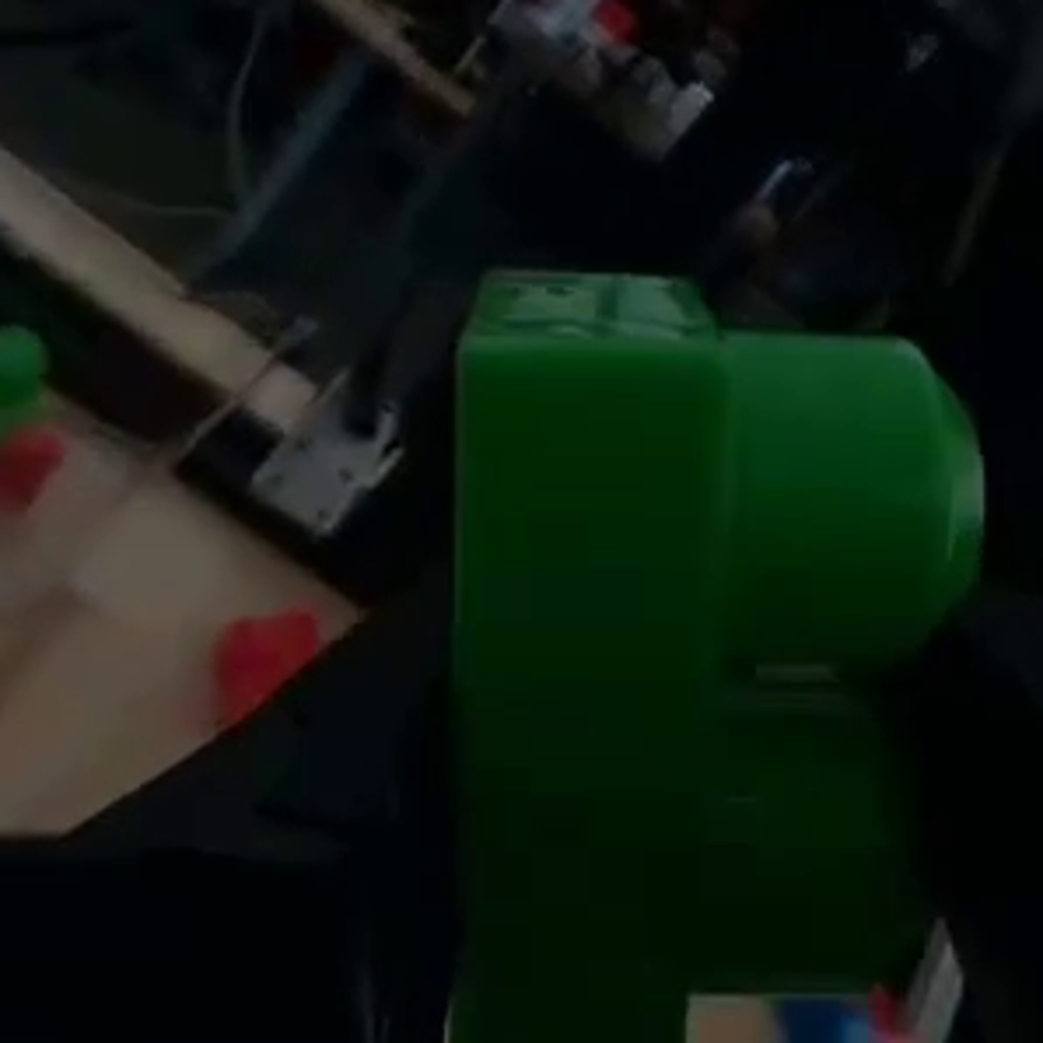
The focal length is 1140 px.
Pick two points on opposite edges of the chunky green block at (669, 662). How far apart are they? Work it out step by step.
Real size ≈ 3.3 cm
Opposite edges: (453, 657), (873, 667)
Apparent size = √((873 - 453)² + (667 - 657)²) = 420 px
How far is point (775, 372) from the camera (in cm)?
8.9
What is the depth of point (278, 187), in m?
2.857
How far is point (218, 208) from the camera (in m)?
2.925
